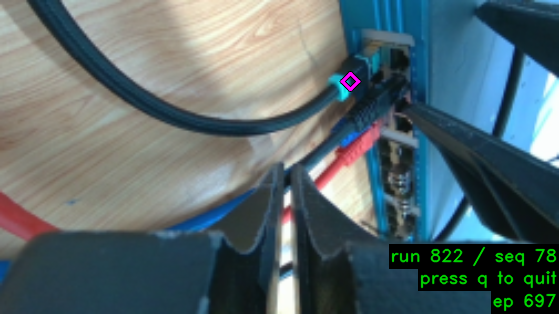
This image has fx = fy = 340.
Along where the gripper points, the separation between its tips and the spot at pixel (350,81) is 3.7 centimetres.
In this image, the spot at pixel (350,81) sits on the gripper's right.
